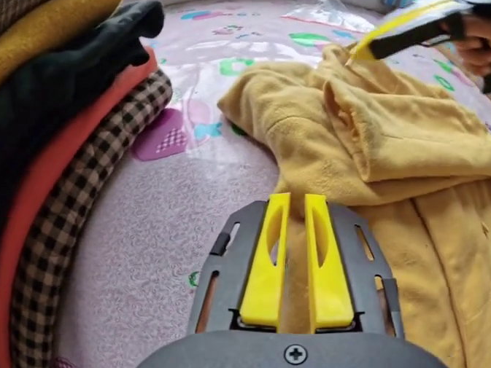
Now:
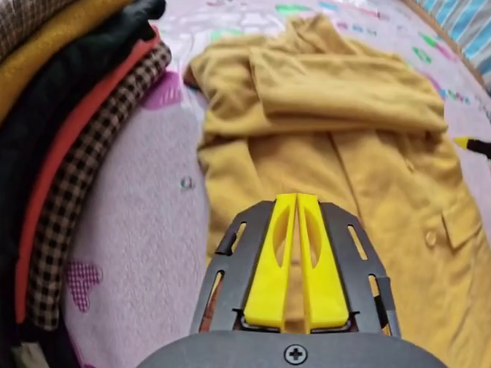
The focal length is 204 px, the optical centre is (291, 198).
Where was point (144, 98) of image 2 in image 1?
[136, 144]
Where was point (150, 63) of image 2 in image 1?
[143, 97]
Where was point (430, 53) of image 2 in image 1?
[450, 80]
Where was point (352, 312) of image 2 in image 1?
on the gripper
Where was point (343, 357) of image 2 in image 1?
on the gripper
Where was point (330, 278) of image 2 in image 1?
moved
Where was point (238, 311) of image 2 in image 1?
on the gripper
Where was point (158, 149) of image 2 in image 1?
[156, 222]
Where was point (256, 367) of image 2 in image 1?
on the gripper
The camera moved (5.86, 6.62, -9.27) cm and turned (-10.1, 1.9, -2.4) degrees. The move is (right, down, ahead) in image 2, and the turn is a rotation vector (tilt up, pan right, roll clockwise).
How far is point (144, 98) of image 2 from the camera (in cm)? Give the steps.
In image 1: (136, 144)
Lens distortion: too large to triangulate
Estimated depth ≈ 32.0 cm
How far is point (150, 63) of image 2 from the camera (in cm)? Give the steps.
In image 1: (143, 97)
Lens distortion: too large to triangulate
Estimated depth ≈ 28.3 cm
